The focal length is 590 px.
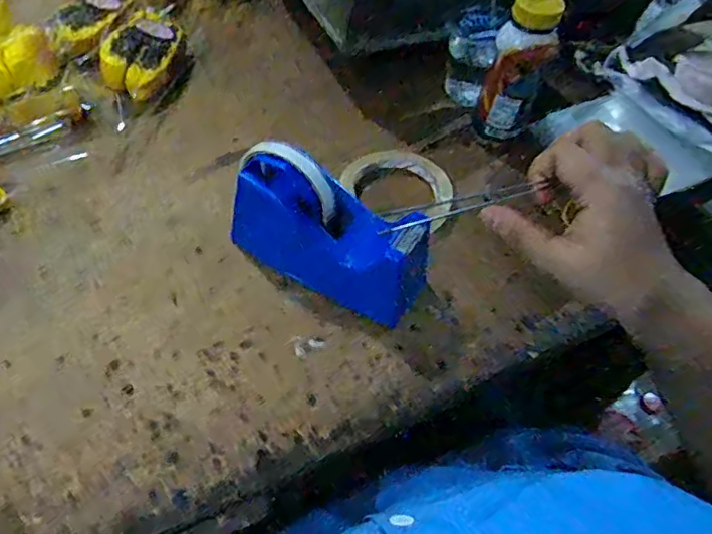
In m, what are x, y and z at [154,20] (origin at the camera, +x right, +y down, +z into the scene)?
(-0.224, -0.272, 0.624)

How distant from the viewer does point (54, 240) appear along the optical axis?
49.3 cm

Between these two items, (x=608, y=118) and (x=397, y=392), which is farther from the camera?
(x=608, y=118)

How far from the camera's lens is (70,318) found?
445mm

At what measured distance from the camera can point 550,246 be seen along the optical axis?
1.264 feet

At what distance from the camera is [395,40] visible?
627mm

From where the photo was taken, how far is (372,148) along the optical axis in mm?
586

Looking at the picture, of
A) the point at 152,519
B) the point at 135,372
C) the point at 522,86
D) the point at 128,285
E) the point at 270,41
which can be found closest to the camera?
the point at 152,519

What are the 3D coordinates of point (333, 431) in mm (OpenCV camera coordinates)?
(-17, 116, 418)

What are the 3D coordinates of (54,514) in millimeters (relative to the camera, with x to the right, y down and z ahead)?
(-194, 159, 363)

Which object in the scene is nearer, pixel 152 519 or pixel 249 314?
pixel 152 519

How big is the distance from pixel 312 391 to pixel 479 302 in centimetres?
15.7

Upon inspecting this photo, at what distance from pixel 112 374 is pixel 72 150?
0.248 m

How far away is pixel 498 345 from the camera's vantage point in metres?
0.462

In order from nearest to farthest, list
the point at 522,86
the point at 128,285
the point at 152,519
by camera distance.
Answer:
the point at 152,519
the point at 128,285
the point at 522,86

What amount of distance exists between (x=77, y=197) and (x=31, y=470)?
0.822ft

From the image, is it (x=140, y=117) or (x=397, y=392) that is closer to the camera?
(x=397, y=392)

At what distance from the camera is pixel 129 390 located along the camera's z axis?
416mm

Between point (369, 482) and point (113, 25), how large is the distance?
53.1 cm

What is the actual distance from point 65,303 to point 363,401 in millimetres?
248

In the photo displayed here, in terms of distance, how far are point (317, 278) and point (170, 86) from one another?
29.1cm

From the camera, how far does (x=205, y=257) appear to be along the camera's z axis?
1.615 feet

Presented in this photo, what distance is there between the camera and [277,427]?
1.359 feet
